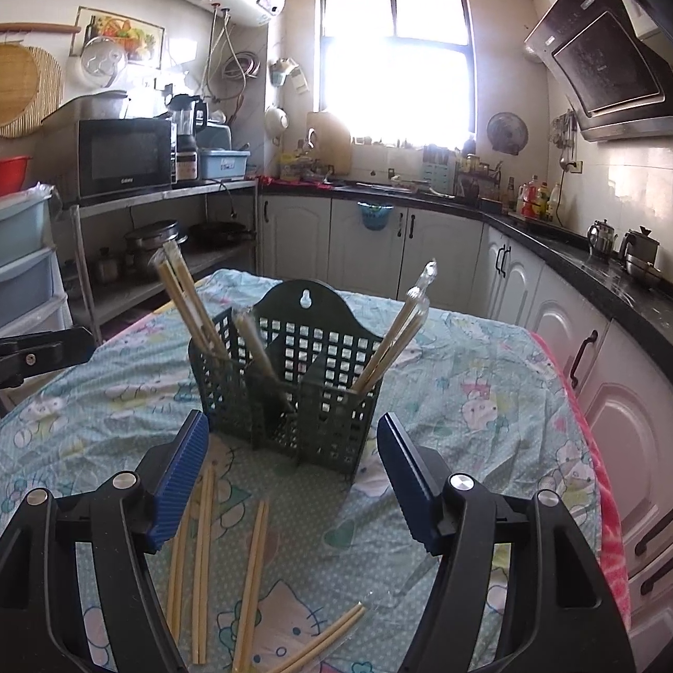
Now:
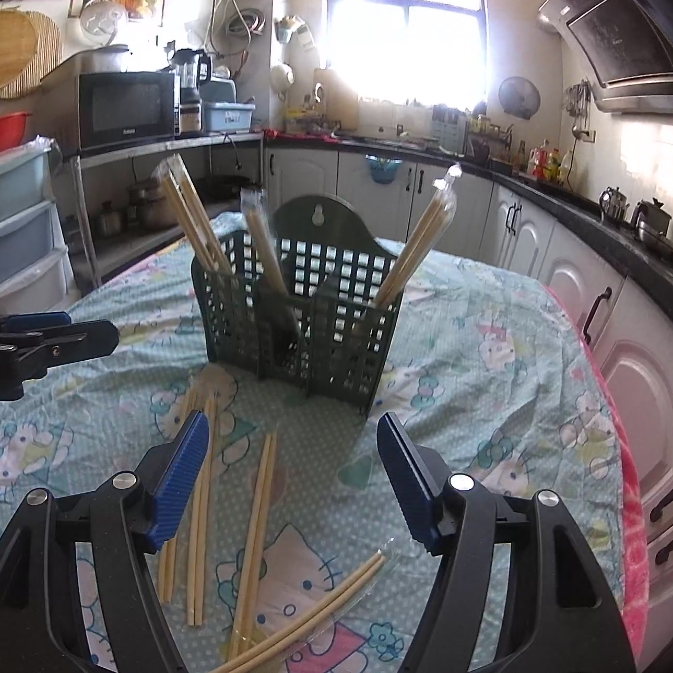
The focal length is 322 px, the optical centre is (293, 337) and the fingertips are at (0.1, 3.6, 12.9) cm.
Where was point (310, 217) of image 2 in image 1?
[299, 301]
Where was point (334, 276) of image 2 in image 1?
[322, 355]
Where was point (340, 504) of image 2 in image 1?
[325, 562]
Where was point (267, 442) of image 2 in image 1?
[261, 508]
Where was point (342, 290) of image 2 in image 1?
[329, 367]
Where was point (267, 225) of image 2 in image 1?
[255, 323]
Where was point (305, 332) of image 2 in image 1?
[294, 406]
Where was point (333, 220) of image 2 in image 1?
[319, 304]
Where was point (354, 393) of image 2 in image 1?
[340, 463]
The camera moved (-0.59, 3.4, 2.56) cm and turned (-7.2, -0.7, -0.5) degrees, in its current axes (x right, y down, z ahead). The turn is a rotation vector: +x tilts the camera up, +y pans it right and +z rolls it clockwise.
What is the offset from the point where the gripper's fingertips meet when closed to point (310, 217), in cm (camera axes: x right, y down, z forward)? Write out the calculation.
Same point in image 1: (299, 301)
Lens distortion: too large to triangulate
Estimated depth ≈ 27.3 cm
Right of the camera ≈ 1.6 cm
Down from the camera ≈ -10.7 cm
From the fingertips = (right, down, depth) − fingertips = (1.6, -10.7, 27.3) − (0.1, 3.6, 12.9) = (1.5, -14.3, 14.4) cm
Between the fingers? no
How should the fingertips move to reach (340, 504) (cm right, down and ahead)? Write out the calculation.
Same point in image 1: (325, 562)
Lens distortion: too large to triangulate
Estimated depth ≈ 20.3 cm
Right of the camera ≈ 3.3 cm
Down from the camera ≈ 11.7 cm
From the fingertips = (right, down, depth) − fingertips = (3.3, 11.7, 20.3) − (0.1, 3.6, 12.9) = (3.2, 8.1, 7.4) cm
Between the fingers? no
